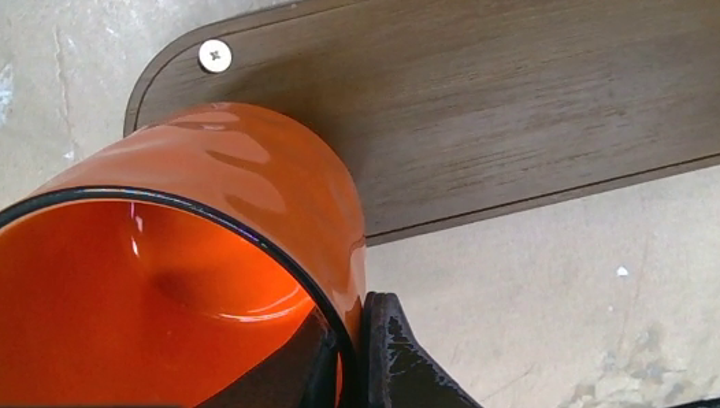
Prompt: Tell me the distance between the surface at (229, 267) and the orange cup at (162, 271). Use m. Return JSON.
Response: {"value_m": 0.021}

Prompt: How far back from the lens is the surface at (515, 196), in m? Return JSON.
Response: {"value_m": 0.242}

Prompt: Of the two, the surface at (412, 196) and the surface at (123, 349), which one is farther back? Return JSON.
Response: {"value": "surface at (412, 196)"}

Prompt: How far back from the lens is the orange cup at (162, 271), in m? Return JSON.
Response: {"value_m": 0.191}

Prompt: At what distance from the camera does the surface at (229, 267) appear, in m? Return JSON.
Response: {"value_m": 0.192}

